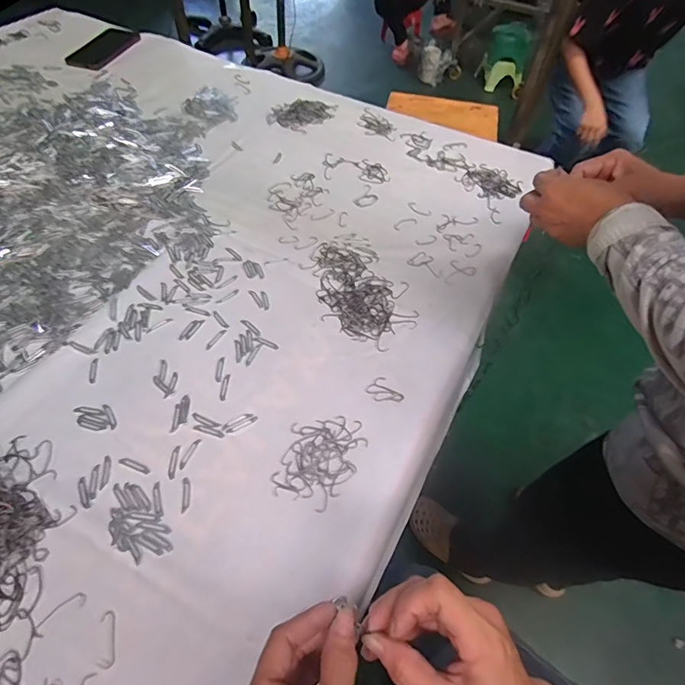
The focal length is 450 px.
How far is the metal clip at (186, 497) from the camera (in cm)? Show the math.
Edges: (186, 477), (184, 513)
Actual size across the view: about 3.4 cm
Size in the image = sqrt((186 - 184)^2 + (513 - 477)^2) = 36 px
Distance = focal length * actual size / size in the image = 450 * 3.4 / 36 = 42.5 cm
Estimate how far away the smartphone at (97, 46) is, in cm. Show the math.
Edges: (65, 61), (139, 34)
Actual size across the view: about 17.2 cm
Size in the image = sqrt((139 - 65)^2 + (61 - 34)^2) = 79 px
Distance = focal length * actual size / size in the image = 450 * 17.2 / 79 = 98.0 cm
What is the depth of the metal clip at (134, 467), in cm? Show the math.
Edges: (119, 459), (150, 472)
Actual size across the view: about 3.3 cm
Size in the image = sqrt((150 - 119)^2 + (472 - 459)^2) = 34 px
Distance = focal length * actual size / size in the image = 450 * 3.3 / 34 = 43.7 cm
